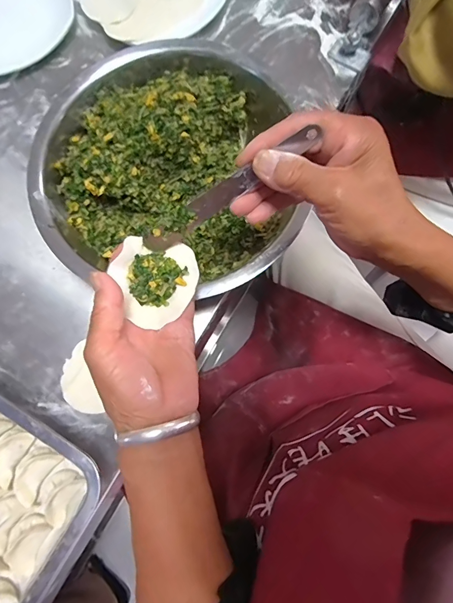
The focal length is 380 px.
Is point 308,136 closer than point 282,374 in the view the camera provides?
Yes

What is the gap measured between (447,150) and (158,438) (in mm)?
528

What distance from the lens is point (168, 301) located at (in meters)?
0.31

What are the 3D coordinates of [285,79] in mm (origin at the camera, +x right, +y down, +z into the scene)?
(77, -290, 488)

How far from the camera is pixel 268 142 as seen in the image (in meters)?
0.25

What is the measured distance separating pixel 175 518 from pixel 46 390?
0.25 m

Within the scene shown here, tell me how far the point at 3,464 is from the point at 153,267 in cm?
26.5

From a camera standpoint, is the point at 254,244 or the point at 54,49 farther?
the point at 54,49

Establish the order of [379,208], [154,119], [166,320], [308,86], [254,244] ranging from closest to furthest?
[379,208] → [166,320] → [154,119] → [254,244] → [308,86]

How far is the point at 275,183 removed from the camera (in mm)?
249

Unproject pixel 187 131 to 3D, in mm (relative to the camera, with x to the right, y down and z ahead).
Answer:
(-40, -173, 381)

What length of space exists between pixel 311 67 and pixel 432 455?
1.579ft

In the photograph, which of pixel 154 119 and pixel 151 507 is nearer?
pixel 151 507

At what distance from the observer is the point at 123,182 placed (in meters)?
0.39

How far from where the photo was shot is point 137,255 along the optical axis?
1.000 feet

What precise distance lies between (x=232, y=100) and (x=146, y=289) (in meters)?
0.25

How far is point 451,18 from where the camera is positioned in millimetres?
351

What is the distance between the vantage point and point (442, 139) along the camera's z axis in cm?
50.9

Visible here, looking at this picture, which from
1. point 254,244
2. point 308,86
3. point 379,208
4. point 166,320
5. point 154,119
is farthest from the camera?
point 308,86

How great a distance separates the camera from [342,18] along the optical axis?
510mm

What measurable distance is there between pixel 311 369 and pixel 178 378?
27.5 centimetres

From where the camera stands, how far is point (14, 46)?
0.52 m

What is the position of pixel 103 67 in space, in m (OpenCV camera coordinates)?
(-0.132, -0.252, 0.403)
